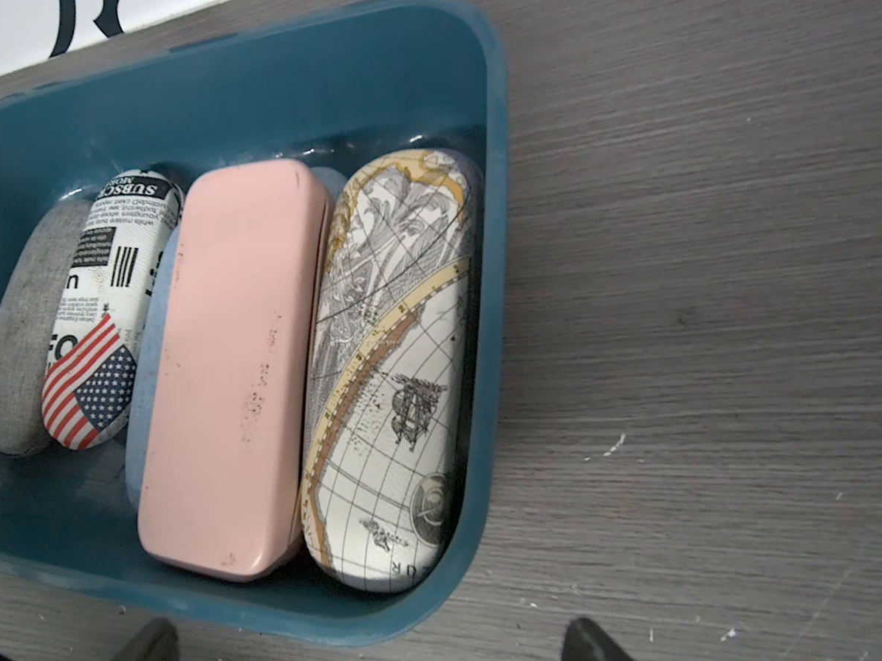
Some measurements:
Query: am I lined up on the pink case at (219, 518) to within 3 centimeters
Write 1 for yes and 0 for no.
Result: 0
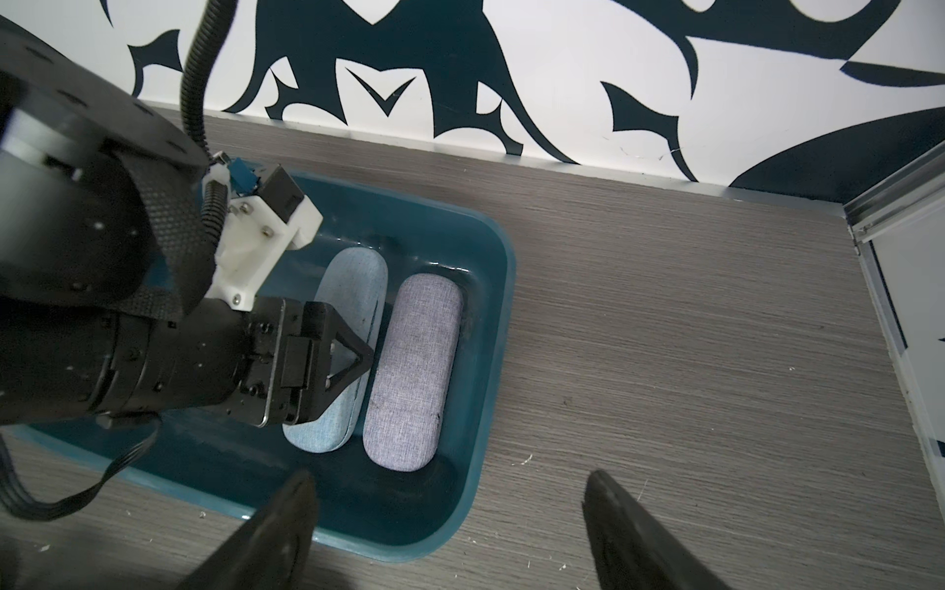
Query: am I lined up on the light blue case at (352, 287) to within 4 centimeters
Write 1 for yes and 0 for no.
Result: 0
